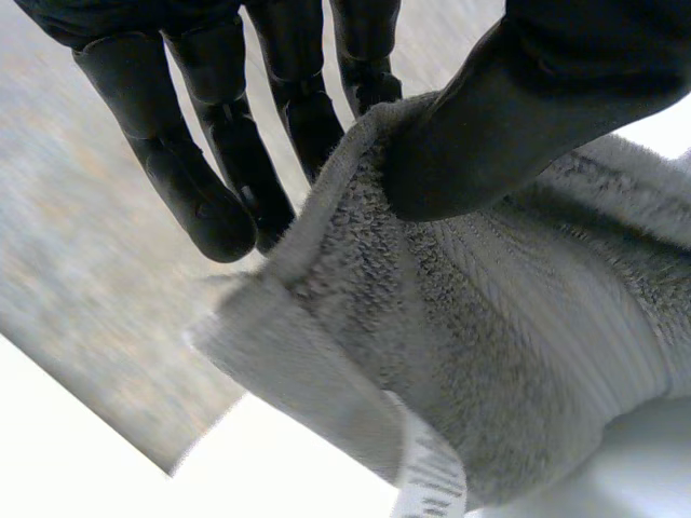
**I'd like the distance from the camera to the spot at column 187, row 491. Use a full sentence.**
The spot at column 187, row 491 has a depth from the camera of 582 millimetres.

**Measure how far the spot at column 187, row 491 and the spot at column 77, row 303 are from each other. Use a full sentence.**
The distance of the spot at column 187, row 491 from the spot at column 77, row 303 is about 323 millimetres.

**Guess how far the spot at column 77, row 303 is from the lens. Use a full sentence.**
The depth of the spot at column 77, row 303 is 640 millimetres.

**Where along the depth axis is the spot at column 13, row 323, counting from the camera? Use a full sentence.**
From where the picture was taken, the spot at column 13, row 323 is about 620 millimetres away.

**The spot at column 78, row 459 or the spot at column 412, row 35, farther from camera? Use a full sentence.**
When the spot at column 78, row 459 and the spot at column 412, row 35 are compared by camera distance, the farther is the spot at column 412, row 35.

**Quick sanity check: the spot at column 122, row 295 more than 300 millimetres out from the camera? (Y/N)**
Y

**I'm checking: the spot at column 145, row 257 further than 300 millimetres from the camera? (Y/N)**
Y

